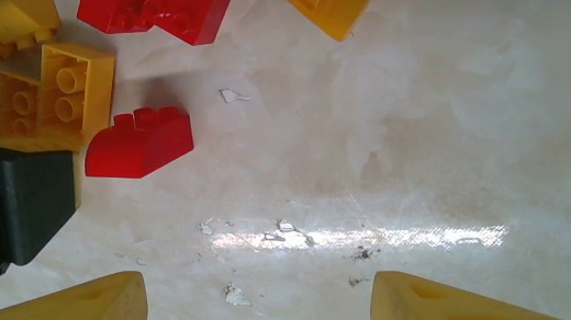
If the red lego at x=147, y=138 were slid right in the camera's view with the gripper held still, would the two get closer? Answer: yes
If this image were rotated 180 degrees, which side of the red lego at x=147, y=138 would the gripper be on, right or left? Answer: left
